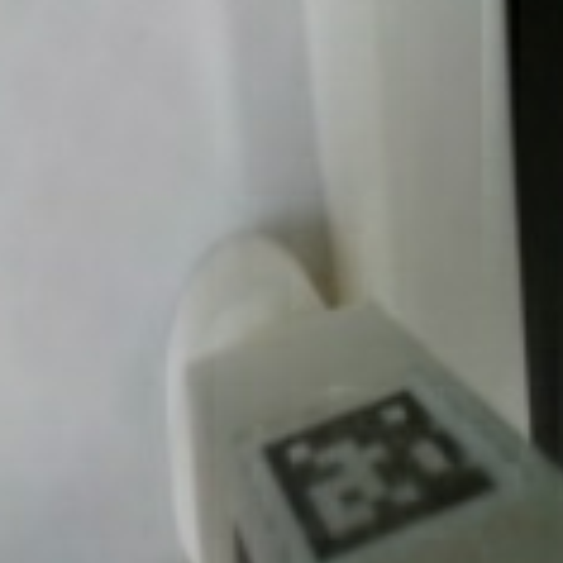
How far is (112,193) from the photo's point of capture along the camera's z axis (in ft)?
0.459

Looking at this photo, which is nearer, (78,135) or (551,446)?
(78,135)

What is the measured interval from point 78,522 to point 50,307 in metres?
0.025

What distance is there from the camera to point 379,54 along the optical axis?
0.119 meters

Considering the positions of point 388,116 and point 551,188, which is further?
point 551,188

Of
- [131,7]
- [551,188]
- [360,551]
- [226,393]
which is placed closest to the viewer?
[360,551]

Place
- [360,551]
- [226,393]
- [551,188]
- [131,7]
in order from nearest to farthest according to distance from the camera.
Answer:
1. [360,551]
2. [226,393]
3. [131,7]
4. [551,188]

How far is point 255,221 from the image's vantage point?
0.145 m

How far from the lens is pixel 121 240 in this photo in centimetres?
14.2

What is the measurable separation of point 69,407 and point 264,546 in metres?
0.072

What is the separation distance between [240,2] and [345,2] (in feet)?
0.094

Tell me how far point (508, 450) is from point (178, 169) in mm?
75

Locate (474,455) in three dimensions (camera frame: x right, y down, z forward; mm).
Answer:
(22, 11, 87)

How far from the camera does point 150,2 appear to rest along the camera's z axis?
137 millimetres

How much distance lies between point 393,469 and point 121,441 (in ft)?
0.243

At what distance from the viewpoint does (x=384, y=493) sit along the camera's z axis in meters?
0.085

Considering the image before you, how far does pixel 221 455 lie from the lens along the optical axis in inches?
3.95

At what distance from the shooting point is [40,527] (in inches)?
5.76

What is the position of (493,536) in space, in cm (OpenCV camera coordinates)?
(2.1, 1.5, 7.6)

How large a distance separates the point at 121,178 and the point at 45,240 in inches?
0.61

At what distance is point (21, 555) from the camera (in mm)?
146

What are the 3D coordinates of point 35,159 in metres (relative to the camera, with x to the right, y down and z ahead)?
(-0.045, -0.012, 0.137)

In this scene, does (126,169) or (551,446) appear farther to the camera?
(551,446)
